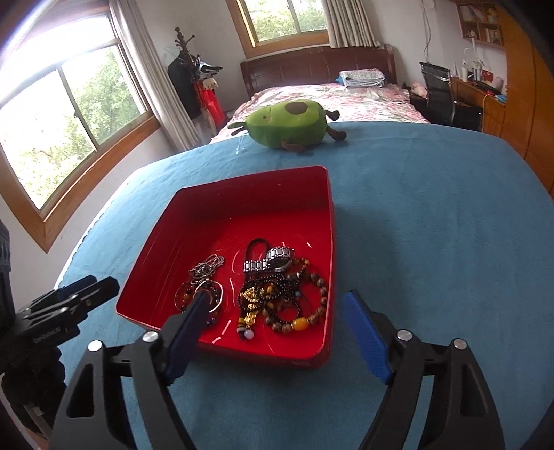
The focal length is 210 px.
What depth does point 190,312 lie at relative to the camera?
8.1 centimetres

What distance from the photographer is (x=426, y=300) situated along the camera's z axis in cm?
17.9

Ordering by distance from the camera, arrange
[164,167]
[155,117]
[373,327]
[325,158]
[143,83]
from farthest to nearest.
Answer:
[155,117] > [143,83] > [164,167] > [325,158] > [373,327]

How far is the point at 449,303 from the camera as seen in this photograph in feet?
0.545

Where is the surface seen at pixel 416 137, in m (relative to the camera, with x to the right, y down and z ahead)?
(0.324, -0.208, 0.392)

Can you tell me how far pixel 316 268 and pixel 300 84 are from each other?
256.1 centimetres

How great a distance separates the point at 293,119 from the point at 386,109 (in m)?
1.442

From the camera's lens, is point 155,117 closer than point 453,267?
No

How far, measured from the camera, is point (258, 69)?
6.879 ft

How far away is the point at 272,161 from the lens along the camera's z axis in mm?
442

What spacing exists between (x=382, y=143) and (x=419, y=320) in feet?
1.200

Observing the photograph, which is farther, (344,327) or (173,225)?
(173,225)

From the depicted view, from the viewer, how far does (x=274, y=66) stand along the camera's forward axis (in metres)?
2.031

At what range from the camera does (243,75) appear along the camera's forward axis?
2.160 meters

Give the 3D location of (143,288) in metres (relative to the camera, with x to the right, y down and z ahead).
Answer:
(-0.186, 0.085, 0.246)

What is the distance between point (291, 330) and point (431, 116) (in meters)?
2.305

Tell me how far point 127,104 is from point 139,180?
1.426 m

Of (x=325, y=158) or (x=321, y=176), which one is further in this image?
(x=325, y=158)

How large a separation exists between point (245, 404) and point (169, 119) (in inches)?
81.16

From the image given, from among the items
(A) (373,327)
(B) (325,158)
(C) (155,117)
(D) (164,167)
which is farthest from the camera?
(C) (155,117)

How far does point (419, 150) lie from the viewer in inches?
14.03

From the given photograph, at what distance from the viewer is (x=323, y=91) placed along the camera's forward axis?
1.791 metres

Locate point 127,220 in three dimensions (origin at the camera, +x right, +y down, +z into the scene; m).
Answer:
(-0.405, -0.018, 0.477)
